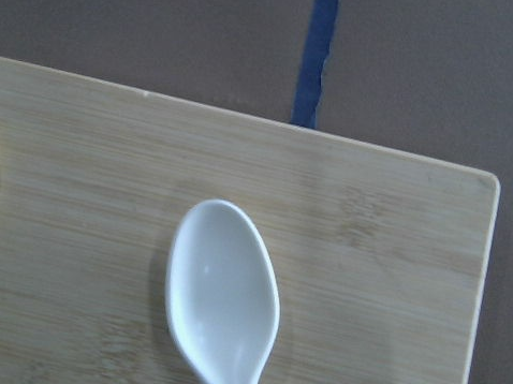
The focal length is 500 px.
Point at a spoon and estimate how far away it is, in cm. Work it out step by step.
Position in the image: (220, 288)
Opposite edges: (167, 317), (278, 317)
Size in pixels = 278 - 167 = 111 px
Actual size ~ 3.4 cm
Depth = focal length * actual size / size in pixels = 500 * 3.4 / 111 = 15.3 cm
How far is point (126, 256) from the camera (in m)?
0.159
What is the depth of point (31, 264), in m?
0.159
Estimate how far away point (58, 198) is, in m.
0.162
